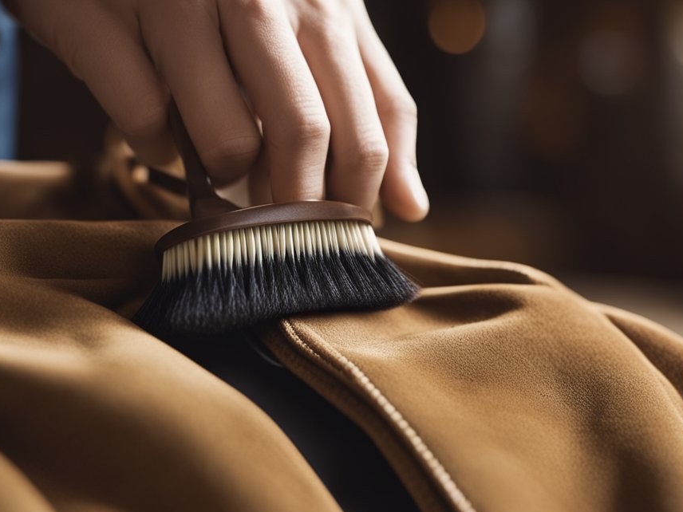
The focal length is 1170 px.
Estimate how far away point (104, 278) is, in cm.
43.9
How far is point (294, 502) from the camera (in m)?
0.352
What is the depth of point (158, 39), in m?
0.440
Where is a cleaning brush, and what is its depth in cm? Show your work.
Location: (264, 260)
Edges: (161, 258), (412, 281)
Apparent size = √((412 − 161)² + (281 − 258)²) = 252 px
True size ≈ 9.2 cm
Depth = focal length × true size ÷ apparent size = 1170 × 9.2 ÷ 252 = 42.7 cm
